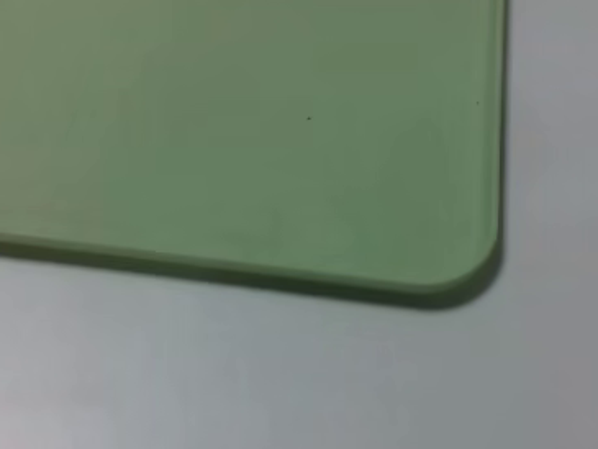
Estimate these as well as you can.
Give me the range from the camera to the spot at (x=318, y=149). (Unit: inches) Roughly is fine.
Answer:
18 inches
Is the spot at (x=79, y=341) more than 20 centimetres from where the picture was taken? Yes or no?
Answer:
yes
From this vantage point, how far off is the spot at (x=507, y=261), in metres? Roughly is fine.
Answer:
0.42 metres
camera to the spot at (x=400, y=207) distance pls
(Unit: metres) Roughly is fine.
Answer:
0.43 metres
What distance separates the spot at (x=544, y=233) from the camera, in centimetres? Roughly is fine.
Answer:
43 centimetres
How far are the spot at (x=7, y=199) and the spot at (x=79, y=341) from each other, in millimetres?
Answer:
77 millimetres
